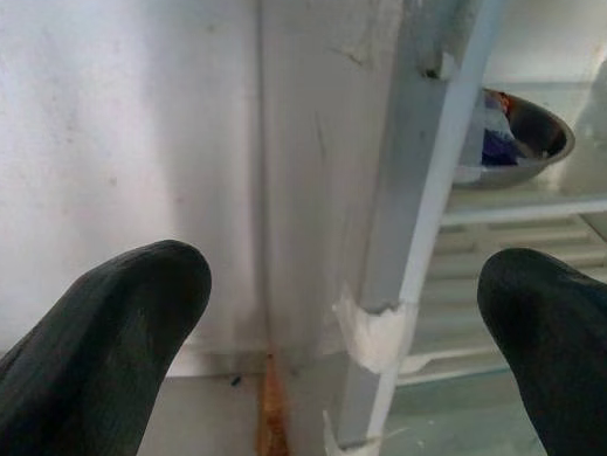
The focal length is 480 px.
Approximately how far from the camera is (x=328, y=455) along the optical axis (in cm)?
32.8

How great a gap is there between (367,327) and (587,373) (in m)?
0.159

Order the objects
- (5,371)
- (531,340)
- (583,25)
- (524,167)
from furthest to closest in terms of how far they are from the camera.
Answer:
(583,25) > (524,167) > (531,340) > (5,371)

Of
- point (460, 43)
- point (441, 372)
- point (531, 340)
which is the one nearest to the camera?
point (531, 340)

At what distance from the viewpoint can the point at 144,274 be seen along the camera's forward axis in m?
0.080

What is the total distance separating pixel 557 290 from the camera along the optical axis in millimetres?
76

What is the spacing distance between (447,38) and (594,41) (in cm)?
48.7

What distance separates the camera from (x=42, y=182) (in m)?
0.645

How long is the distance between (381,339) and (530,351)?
148 millimetres

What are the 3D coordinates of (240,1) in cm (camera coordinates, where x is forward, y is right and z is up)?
(53.9, -7.1, 25.3)

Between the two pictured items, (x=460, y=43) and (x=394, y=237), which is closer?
(x=460, y=43)

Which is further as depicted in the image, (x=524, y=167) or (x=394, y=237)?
(x=524, y=167)

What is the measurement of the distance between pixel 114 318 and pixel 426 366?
37.1 centimetres

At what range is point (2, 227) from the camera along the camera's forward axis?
2.229 feet

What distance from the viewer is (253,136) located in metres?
0.641

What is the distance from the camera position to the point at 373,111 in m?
0.174

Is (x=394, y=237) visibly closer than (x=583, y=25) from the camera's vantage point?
Yes

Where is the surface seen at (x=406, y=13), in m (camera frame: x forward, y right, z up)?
(0.141, 0.030, 0.063)

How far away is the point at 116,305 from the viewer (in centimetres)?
6.9

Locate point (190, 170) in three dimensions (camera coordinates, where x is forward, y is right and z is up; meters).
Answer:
(0.659, -0.156, 0.079)

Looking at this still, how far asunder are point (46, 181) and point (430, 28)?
24.82 inches

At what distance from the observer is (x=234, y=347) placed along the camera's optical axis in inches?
35.27
